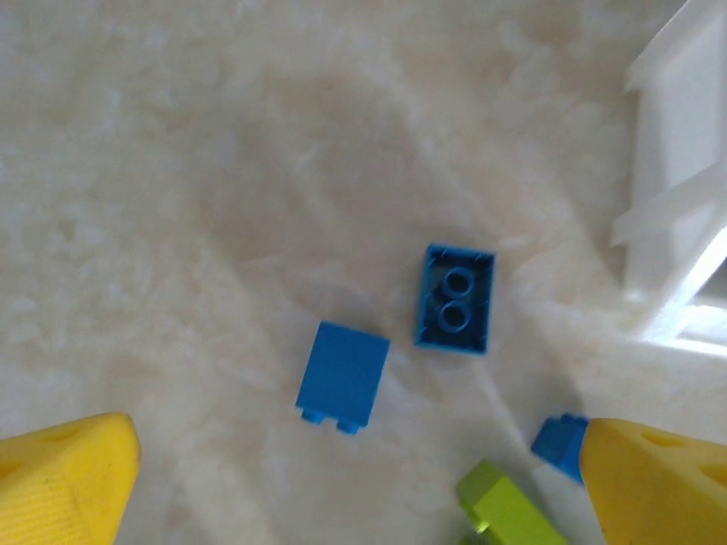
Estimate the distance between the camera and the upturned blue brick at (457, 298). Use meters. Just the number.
0.209
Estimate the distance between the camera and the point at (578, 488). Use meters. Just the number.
0.210
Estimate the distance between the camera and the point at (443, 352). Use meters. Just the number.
0.223
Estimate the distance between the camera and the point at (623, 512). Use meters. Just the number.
0.081
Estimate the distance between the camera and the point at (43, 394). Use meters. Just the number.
0.221
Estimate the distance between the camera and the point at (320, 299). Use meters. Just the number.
0.229
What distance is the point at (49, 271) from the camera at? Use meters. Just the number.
0.233
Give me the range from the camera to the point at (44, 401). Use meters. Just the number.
0.220
